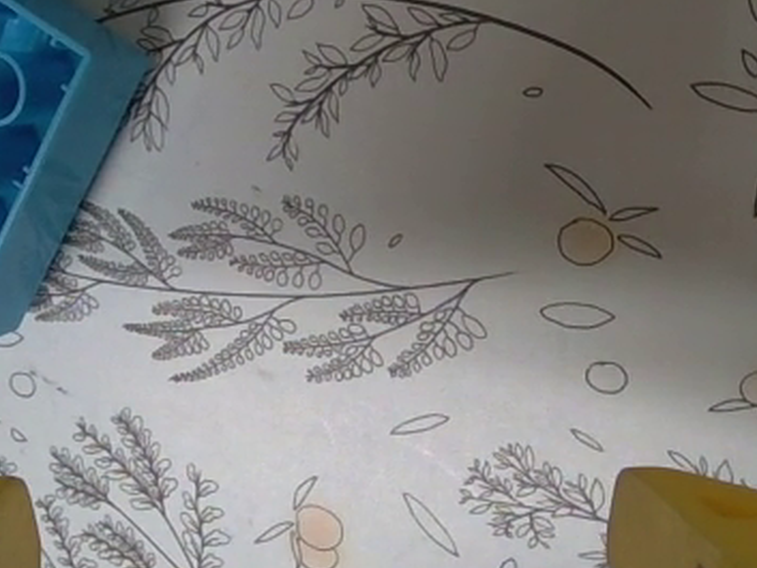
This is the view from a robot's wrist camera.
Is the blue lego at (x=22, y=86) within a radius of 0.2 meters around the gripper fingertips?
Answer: yes
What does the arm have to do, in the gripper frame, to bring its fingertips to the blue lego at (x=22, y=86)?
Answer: 0.049 meters to the left, then 0.029 meters up, then 0.065 meters forward
